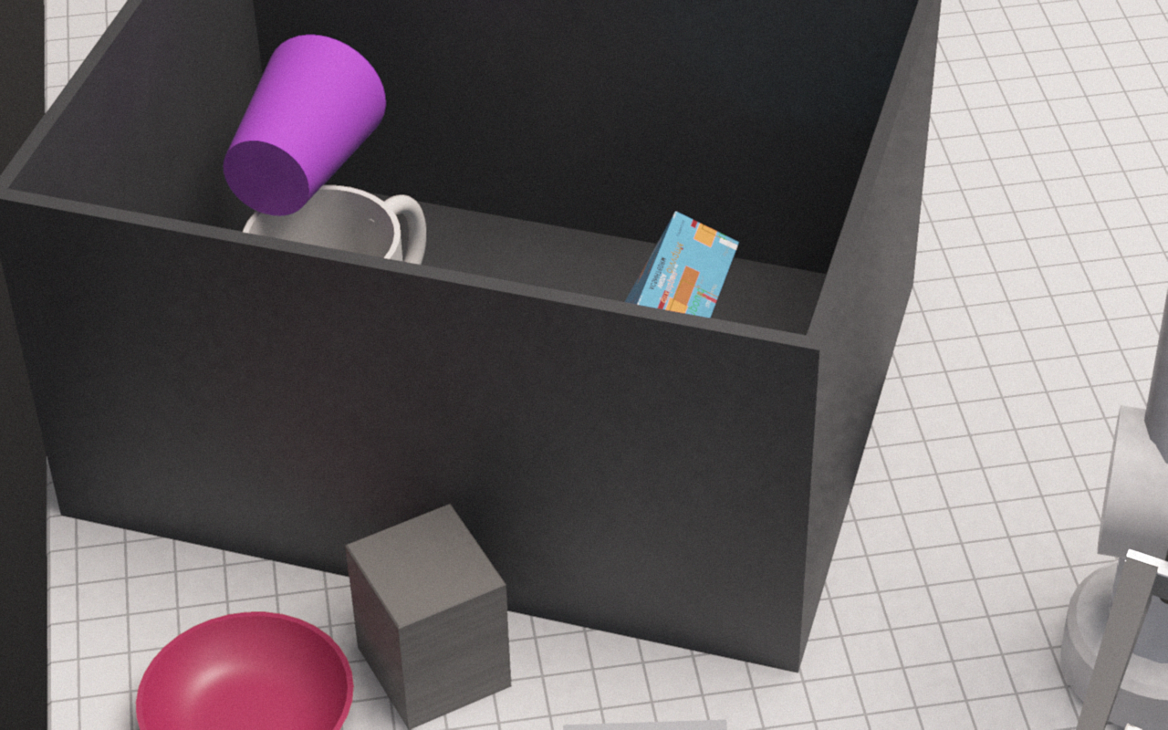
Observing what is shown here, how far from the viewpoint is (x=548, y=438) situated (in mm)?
1180

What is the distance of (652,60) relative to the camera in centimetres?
138.5

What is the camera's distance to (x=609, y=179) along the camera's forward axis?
4.767ft

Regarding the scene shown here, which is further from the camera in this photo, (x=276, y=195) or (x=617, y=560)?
(x=276, y=195)

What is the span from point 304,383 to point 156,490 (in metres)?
0.135

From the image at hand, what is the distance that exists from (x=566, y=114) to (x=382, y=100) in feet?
0.372

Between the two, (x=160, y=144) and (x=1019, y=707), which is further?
(x=160, y=144)

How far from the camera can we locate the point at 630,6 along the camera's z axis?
1365mm

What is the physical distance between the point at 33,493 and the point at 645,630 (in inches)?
47.54

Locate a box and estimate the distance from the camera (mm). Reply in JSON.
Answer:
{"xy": [430, 616], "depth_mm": 1174}

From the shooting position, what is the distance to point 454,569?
46.98 inches

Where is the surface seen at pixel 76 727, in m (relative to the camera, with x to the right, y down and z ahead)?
(-0.248, 0.177, 1.226)

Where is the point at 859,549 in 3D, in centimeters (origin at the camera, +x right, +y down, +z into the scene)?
(14.3, 9.6, 130.2)

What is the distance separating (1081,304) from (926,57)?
0.717 ft

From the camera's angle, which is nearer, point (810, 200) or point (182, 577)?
point (182, 577)

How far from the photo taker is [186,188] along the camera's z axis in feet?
4.575

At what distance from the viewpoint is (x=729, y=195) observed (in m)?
1.435

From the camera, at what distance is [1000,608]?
127.2cm
